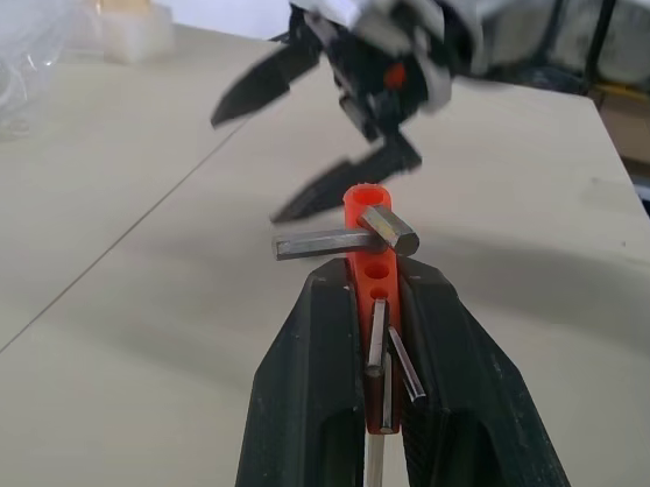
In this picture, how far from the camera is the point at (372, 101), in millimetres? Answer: 205 millimetres
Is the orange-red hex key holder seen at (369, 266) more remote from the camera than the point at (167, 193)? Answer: no
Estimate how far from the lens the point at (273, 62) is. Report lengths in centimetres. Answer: 24.8 centimetres
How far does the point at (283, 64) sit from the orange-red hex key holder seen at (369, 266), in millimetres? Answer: 193 millimetres
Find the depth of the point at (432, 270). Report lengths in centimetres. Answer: 8.4 centimetres
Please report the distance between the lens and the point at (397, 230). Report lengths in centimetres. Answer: 8.1 centimetres
